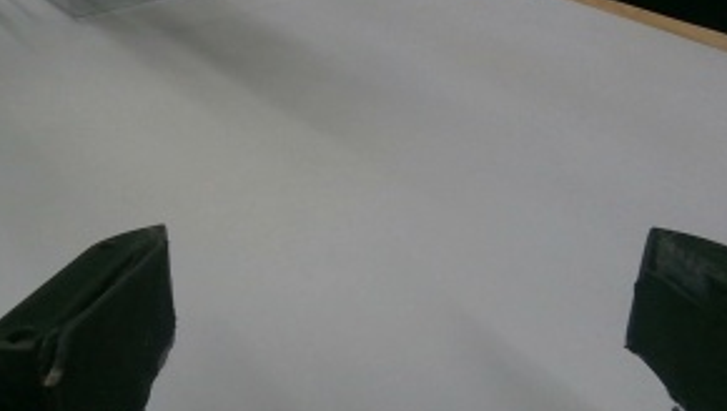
The spot at pixel [234, 254] is how far from the camera? [centimetres] Tell me briefly. It's about 20.6 cm away.
The spot at pixel [703, 404] is how far from the camera? [centimetres] Tell me briefly. It's about 7.7 cm away.
The spot at pixel [560, 241] is how far from the camera? [centimetres] Tell me briefly. It's about 22.3 cm away.
The spot at pixel [507, 219] is how far from the camera? [centimetres] Tell me briefly. It's about 23.1 cm away.
The spot at pixel [204, 369] is how far from the camera? [centimetres] Tell me briefly. It's about 16.7 cm away.
The spot at pixel [3, 33] is how far from the camera? [centimetres] Tell me briefly. It's about 34.3 cm away.
How far is the spot at pixel [560, 241] from the spot at pixel [234, 254]? [centimetres] Tell me briefly. Roughly 13.0 cm in a straight line.
Is the spot at pixel [527, 66] nearer than 20 cm to the camera or not? Write 1 for yes and 0 for no. 0
